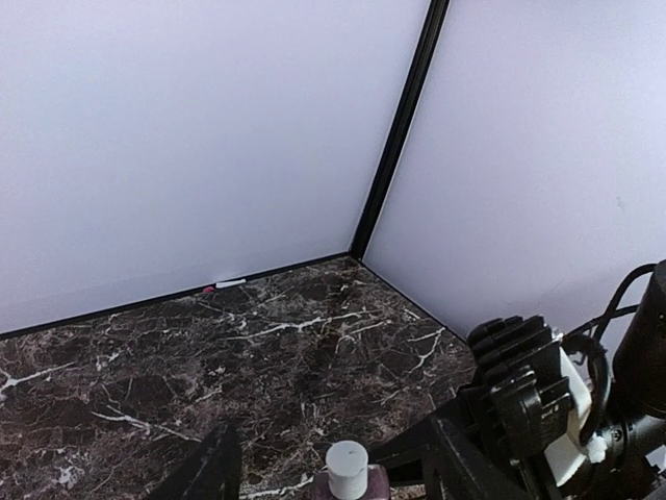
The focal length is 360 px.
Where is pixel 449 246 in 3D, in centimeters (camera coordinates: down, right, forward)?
(-1.2, 27.8, 76.8)

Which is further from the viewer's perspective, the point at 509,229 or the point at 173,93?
the point at 509,229

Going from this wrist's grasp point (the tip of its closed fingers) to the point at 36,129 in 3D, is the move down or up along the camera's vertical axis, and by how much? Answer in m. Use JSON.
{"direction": "up", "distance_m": 0.207}

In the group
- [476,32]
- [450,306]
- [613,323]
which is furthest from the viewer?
[450,306]

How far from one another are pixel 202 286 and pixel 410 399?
426 millimetres

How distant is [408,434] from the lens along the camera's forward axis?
152mm

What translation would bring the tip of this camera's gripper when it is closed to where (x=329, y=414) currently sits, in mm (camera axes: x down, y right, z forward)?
(172, 4, 371)

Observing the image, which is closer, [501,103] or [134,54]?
[134,54]

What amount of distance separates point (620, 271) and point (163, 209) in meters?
0.800

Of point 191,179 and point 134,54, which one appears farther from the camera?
point 191,179

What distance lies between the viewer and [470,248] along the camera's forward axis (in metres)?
0.729

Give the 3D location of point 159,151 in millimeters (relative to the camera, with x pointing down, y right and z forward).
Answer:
(-146, -241, 472)

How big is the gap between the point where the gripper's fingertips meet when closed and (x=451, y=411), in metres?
0.087

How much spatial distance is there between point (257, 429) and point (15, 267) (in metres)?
0.417

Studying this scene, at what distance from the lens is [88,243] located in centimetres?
45.8

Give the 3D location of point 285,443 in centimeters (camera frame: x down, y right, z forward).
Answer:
(24.1, -4.9, 40.6)

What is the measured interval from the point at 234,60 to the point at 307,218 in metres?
0.377

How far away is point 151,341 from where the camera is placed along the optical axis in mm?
483

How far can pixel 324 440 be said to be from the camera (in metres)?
0.423

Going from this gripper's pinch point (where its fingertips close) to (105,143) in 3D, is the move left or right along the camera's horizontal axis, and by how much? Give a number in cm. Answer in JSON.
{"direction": "left", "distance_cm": 30.0}

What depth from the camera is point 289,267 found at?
775 mm

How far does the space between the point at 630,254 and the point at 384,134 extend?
1.927 ft

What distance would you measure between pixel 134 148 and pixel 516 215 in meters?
0.684

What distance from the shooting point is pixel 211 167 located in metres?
0.548

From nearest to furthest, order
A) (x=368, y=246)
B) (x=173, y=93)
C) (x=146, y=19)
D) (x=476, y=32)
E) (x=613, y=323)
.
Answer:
(x=146, y=19) → (x=173, y=93) → (x=613, y=323) → (x=476, y=32) → (x=368, y=246)

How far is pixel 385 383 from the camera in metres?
0.541

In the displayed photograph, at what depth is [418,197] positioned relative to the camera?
81.0cm
